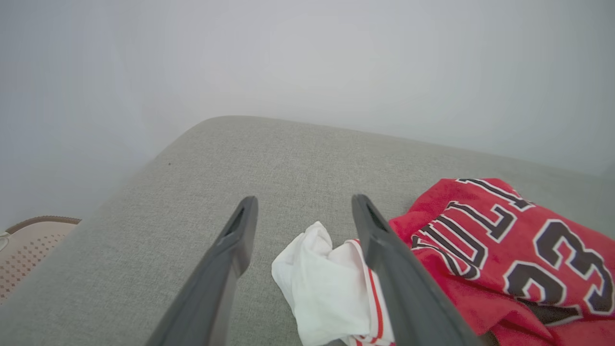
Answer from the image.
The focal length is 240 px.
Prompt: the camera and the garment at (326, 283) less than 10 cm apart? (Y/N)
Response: N

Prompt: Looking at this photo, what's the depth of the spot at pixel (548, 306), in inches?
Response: 7.1 in

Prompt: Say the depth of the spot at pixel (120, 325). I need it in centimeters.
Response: 18.4 cm

